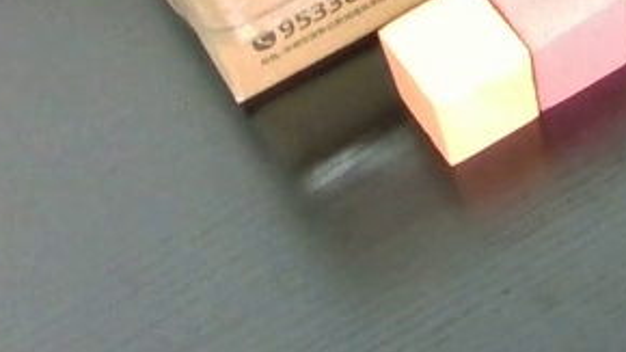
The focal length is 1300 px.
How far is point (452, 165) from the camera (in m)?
0.44
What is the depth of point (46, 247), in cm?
44.3
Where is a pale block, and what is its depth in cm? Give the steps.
Pixel: (458, 63)
Opposite edges: (423, 5), (502, 137)
Size in the image = √((502 − 423)² + (137 − 5)²) = 154 px
Physical size ≈ 4.9 cm
Depth = focal length × physical size / size in the image = 1300 × 4.9 / 154 = 41.4 cm
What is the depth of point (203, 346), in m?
0.42
